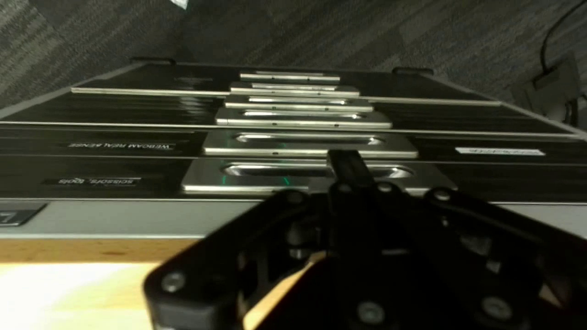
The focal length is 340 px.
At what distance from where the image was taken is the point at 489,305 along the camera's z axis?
0.226ft

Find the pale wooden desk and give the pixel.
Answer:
(69, 293)

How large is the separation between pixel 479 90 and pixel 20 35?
1379 mm

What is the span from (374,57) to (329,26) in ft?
0.539

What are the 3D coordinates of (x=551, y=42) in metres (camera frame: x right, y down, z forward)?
(0.788, -0.381, 1.036)

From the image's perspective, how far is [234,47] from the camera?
0.982 metres

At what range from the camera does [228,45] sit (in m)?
0.978

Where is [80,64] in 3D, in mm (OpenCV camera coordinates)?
(-623, -296, 980)

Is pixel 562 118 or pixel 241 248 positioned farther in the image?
pixel 562 118

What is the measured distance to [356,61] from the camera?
101.9 centimetres

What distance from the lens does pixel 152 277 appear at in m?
0.083

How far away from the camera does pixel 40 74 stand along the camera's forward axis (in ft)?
3.238

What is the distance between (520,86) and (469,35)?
0.856 feet

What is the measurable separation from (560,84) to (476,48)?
32.0 centimetres

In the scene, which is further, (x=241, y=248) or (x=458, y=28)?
(x=458, y=28)

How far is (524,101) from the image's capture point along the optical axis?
1109 millimetres

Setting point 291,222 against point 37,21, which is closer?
point 291,222

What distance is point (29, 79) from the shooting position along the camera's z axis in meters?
0.991
